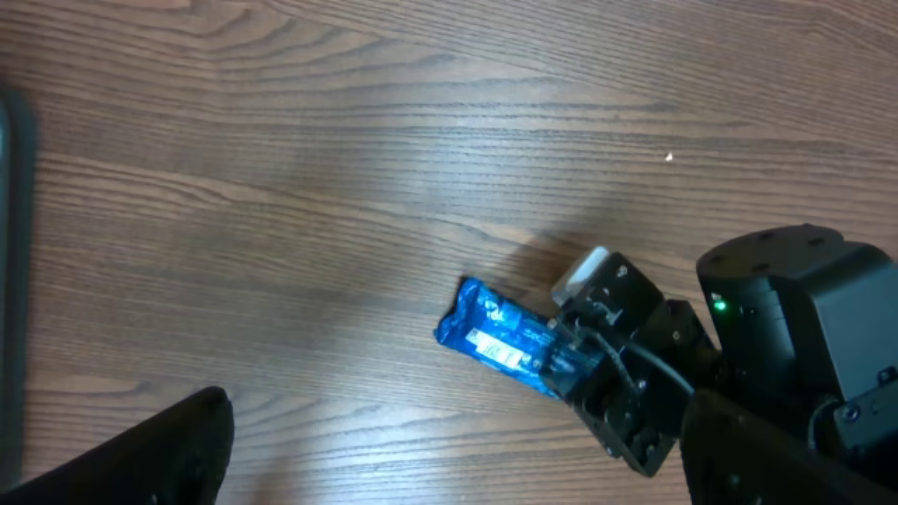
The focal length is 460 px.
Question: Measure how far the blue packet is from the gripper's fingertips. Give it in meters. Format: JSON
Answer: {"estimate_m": 0.268}

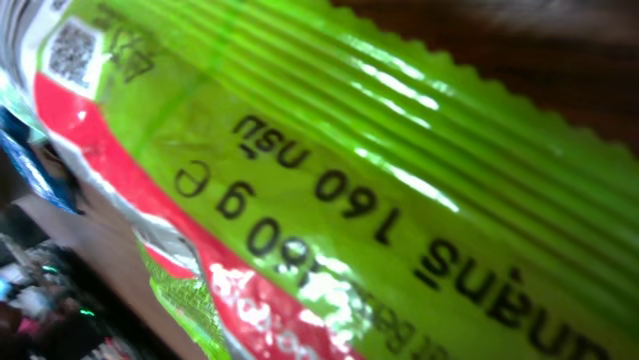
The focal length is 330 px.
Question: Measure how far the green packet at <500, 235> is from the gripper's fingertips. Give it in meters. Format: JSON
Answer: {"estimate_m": 0.056}

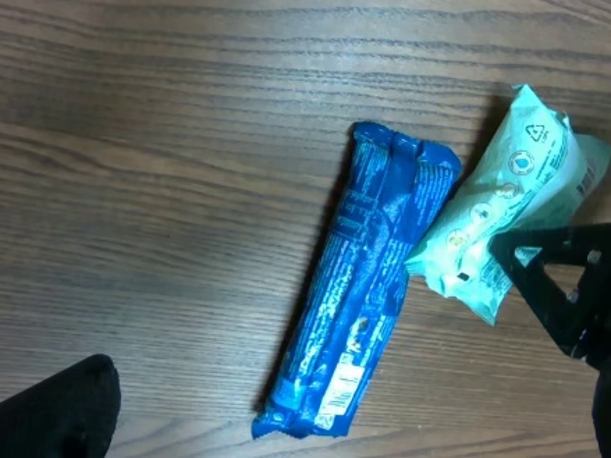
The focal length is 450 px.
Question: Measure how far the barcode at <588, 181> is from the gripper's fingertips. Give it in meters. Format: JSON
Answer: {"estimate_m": 0.219}

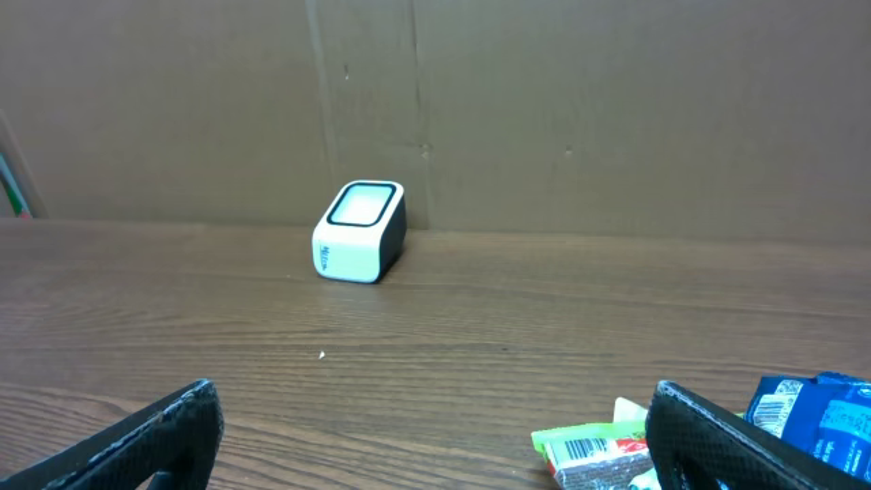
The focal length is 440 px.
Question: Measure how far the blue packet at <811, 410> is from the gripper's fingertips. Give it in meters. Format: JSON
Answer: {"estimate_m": 0.201}

